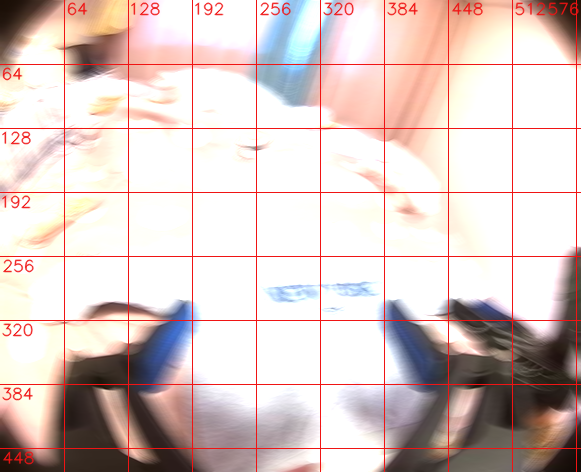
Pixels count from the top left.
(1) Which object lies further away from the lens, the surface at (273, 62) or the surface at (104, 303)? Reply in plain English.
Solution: The more distant is the surface at (273, 62).
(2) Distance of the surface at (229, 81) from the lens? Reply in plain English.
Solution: 63.7 cm, roughly.
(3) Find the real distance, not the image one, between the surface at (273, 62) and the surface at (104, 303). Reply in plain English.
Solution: Somewhere around 138.4 cm.
